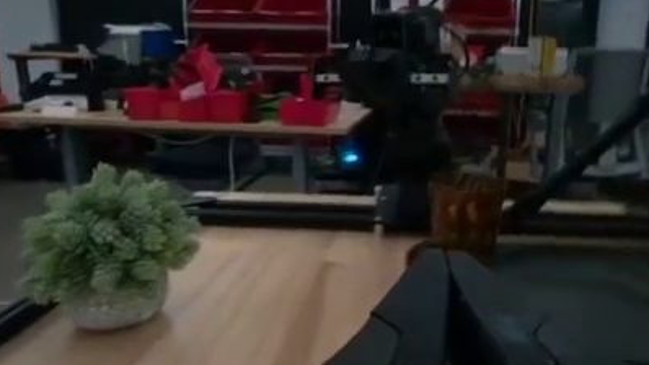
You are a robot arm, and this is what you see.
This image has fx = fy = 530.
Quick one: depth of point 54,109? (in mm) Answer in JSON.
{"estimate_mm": 2859}
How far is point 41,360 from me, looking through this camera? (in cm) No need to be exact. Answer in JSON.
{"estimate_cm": 46}
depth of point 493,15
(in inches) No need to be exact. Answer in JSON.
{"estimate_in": 139}
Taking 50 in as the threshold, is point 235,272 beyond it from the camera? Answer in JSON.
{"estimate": false}
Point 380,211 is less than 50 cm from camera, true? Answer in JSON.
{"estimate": false}
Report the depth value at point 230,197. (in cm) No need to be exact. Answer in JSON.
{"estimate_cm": 92}
